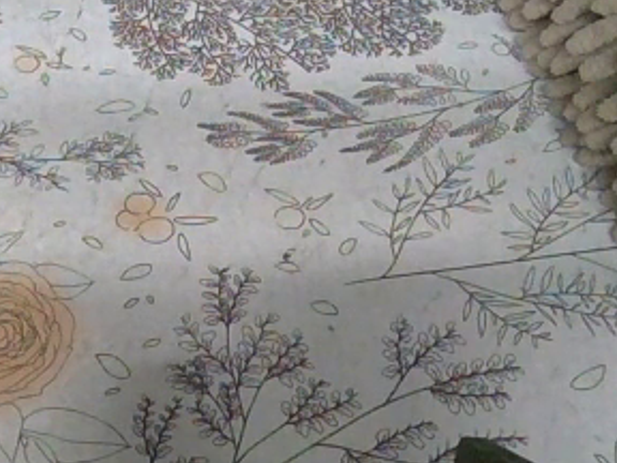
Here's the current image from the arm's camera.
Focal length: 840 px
depth to pixel (380, 284) (cm)	23
straight-line distance pixel (328, 198) to pixel (22, 361) (cm)	10
range pixel (380, 284) to pixel (127, 262) (cm)	7
pixel (127, 262) depth estimate (cm)	22
pixel (22, 361) camera range (cm)	20
pixel (311, 329) range from camera (cm)	21
pixel (78, 172) to pixel (189, 24) straight line (cm)	7
pixel (189, 24) behind pixel (78, 172) (depth) (cm)	4
